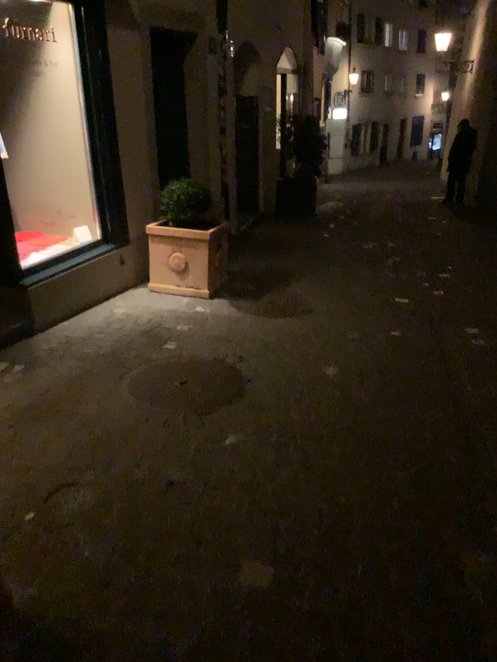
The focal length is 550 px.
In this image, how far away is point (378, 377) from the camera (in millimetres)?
3168

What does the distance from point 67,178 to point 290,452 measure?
3.30 metres

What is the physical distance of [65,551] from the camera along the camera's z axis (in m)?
1.88

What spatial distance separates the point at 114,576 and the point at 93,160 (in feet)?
11.1

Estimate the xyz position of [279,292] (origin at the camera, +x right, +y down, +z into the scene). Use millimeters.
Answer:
(273, -268, 4695)

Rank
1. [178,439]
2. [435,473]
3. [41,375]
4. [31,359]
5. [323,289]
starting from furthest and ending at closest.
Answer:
[323,289] > [31,359] > [41,375] > [178,439] > [435,473]

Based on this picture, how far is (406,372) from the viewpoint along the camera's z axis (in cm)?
325

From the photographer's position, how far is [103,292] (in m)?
4.45

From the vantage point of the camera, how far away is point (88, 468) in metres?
2.32

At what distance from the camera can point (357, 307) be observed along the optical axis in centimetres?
434

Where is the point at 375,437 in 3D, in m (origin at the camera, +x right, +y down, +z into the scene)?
(0.60, 0.53, 2.58)

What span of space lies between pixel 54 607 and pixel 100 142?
11.5 feet

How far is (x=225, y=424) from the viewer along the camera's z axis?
2.69 meters

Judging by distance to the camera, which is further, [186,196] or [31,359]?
[186,196]

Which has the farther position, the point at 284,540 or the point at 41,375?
the point at 41,375

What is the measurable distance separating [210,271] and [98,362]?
1.61 m

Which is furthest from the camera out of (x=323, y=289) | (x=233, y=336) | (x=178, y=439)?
(x=323, y=289)

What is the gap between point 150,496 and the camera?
7.05ft

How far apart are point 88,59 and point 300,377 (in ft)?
9.40

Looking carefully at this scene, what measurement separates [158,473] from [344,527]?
787 mm

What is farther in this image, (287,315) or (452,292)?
(452,292)

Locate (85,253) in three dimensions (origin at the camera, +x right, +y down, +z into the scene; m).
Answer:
(-1.25, -0.54, 4.27)

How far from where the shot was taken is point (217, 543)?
1915 mm
